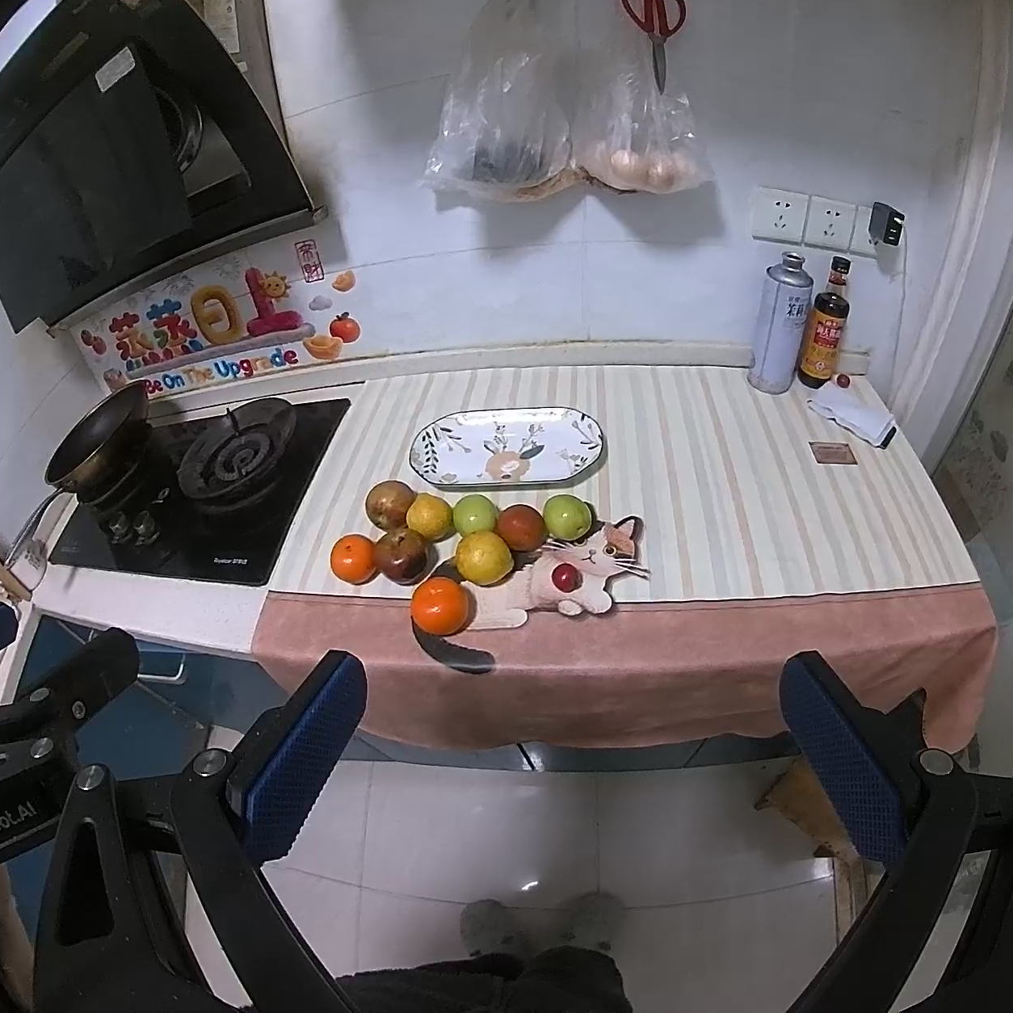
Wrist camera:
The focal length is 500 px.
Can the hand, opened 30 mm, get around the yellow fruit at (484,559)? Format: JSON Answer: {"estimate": false}
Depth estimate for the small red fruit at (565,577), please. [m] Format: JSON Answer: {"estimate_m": 0.558}
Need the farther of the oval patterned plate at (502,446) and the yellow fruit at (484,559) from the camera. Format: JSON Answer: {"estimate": "oval patterned plate"}
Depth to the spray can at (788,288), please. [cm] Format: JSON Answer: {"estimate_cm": 65.3}
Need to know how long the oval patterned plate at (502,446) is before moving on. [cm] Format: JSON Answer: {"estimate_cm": 28.0}
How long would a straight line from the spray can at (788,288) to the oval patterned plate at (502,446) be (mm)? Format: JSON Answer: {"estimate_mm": 498}
